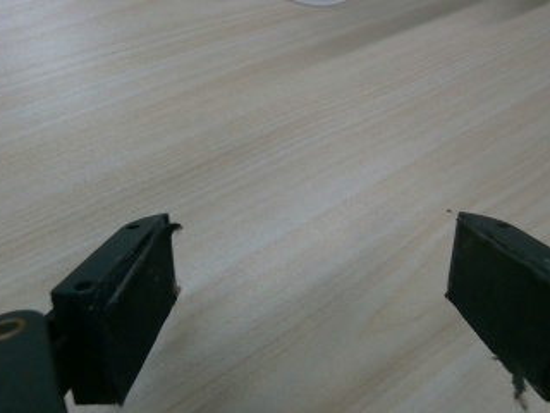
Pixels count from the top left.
Question: Tell me the distance from the camera to pixel (x=518, y=81). Roughly is fine.
Answer: ~19 centimeters

Question: depth from camera for pixel (x=478, y=255)
Roughly is fine.
Answer: ~8 centimeters

Question: how far is pixel (x=519, y=24) from pixel (x=196, y=370) in real life
Roughly is fine.
Answer: ~25 centimeters

Question: Given pixel (x=313, y=345) and pixel (x=519, y=24), return the one closer to the camera.
Answer: pixel (x=313, y=345)

Question: Can you estimate how far pixel (x=488, y=28) is from pixel (x=478, y=255)? Roughly is fine.
Answer: ~19 centimeters

Question: Along the viewing direction, how far away is pixel (x=196, y=370)? Roughly is fine.
Answer: ~11 centimeters

